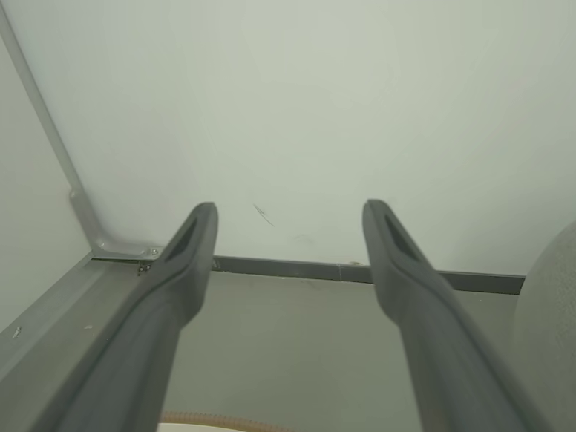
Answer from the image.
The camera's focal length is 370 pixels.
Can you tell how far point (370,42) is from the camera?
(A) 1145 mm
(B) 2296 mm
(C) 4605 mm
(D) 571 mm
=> D
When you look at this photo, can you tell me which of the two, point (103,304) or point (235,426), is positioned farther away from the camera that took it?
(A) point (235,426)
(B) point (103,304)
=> B
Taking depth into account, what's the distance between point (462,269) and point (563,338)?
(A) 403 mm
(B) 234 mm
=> A
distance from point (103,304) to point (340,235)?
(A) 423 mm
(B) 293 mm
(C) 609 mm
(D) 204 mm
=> C
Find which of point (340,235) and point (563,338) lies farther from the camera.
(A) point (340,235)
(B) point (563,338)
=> A
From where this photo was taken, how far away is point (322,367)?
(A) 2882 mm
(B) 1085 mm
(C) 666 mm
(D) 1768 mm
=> C
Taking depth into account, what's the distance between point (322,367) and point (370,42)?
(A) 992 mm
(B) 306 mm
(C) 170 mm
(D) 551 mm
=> D
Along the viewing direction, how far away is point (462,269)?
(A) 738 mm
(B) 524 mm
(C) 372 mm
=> A
